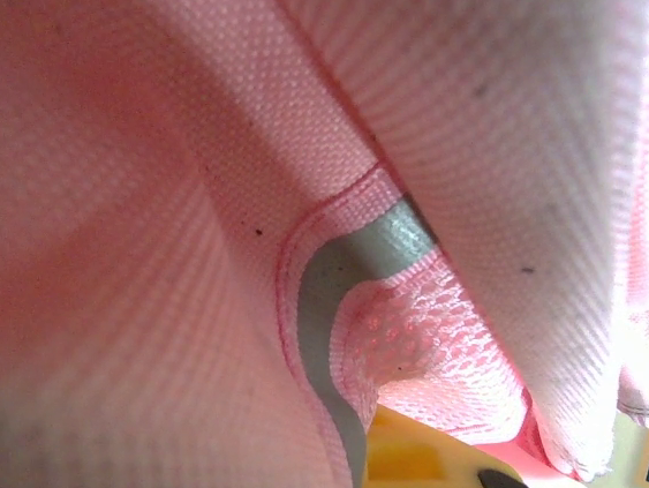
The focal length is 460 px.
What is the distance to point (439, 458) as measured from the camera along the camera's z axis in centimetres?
6.7

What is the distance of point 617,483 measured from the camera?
580 millimetres

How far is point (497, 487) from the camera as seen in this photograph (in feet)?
0.194

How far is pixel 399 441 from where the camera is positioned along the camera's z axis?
0.072 metres

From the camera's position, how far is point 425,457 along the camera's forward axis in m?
0.068

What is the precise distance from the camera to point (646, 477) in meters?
0.570

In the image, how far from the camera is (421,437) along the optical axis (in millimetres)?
73
